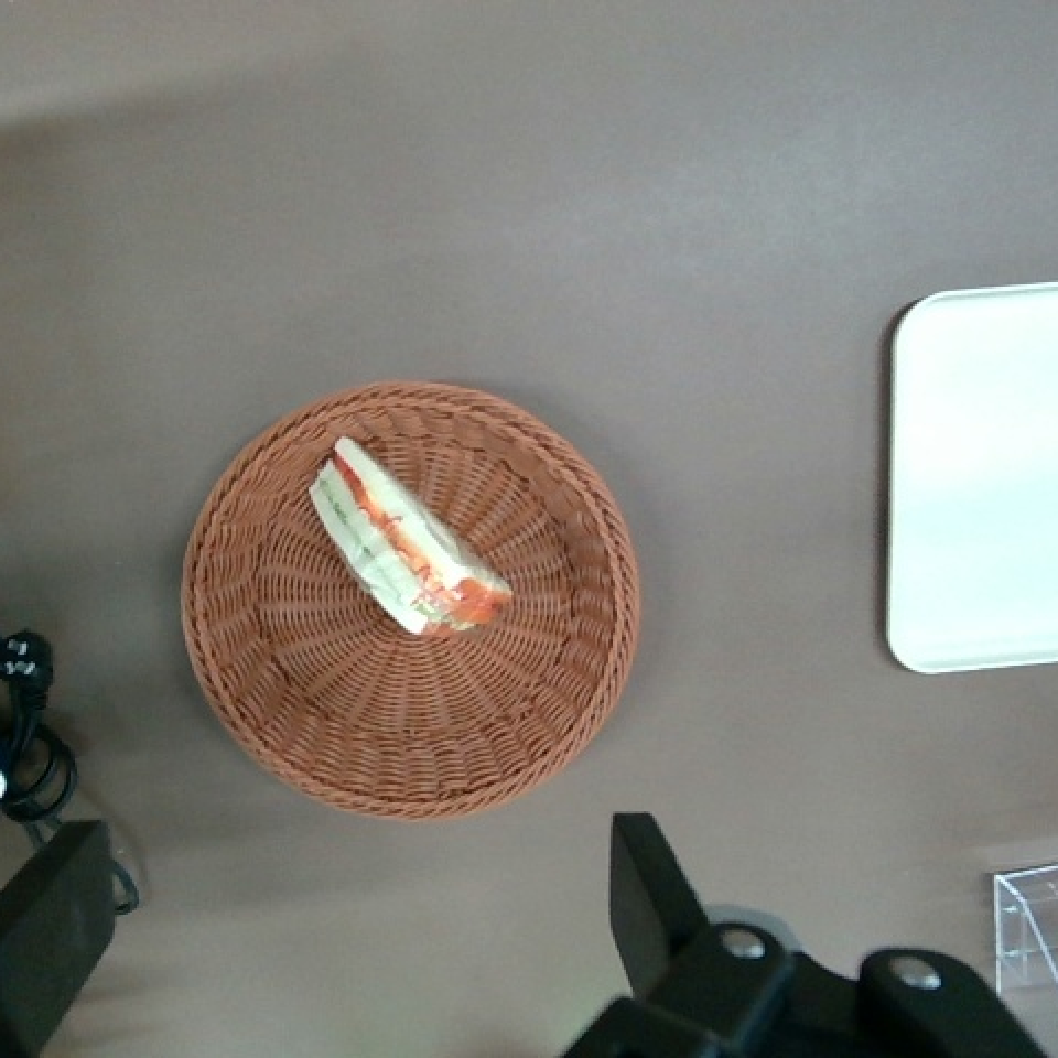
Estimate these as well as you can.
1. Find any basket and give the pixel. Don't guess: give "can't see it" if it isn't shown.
[267, 704]
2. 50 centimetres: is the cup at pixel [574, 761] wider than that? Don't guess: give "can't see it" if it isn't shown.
can't see it
